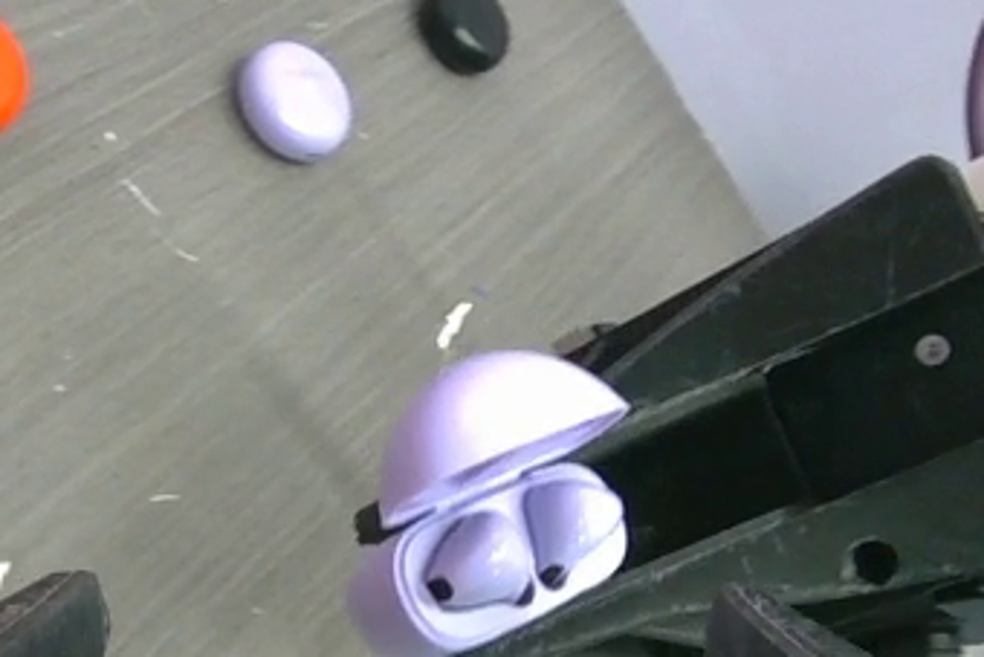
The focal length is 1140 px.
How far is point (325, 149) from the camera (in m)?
0.464
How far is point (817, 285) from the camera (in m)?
0.200
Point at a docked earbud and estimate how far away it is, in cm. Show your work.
Pixel: (478, 568)
Opposite edges: (427, 566), (531, 554)
Apparent size = sqrt((531 - 427)**2 + (566 - 554)**2) = 105 px
True size ~ 1.6 cm
Distance = focal length * true size / apparent size = 1140 * 1.6 / 105 = 17.4 cm
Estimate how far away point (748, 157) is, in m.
0.727
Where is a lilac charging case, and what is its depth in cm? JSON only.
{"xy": [490, 429], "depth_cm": 15.9}
